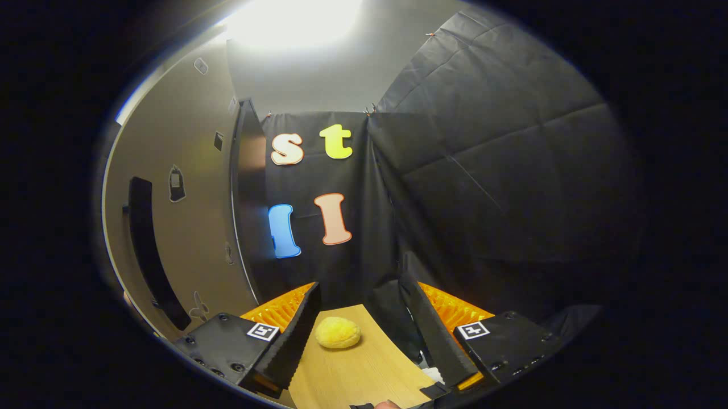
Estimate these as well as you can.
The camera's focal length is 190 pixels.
The z-distance from the camera to the surface at (302, 188) is 0.842 m.
The distance from the camera to the surface at (350, 97) is 0.986 m.
The range from the camera to the surface at (375, 181) is 0.990 m.
From the viewpoint of this photo, the surface at (475, 312) is 0.079 m away.
The segment joining the surface at (312, 122) and the surface at (475, 312) has a length of 1.050 m.
The image puts the surface at (405, 199) at a depth of 0.897 m.
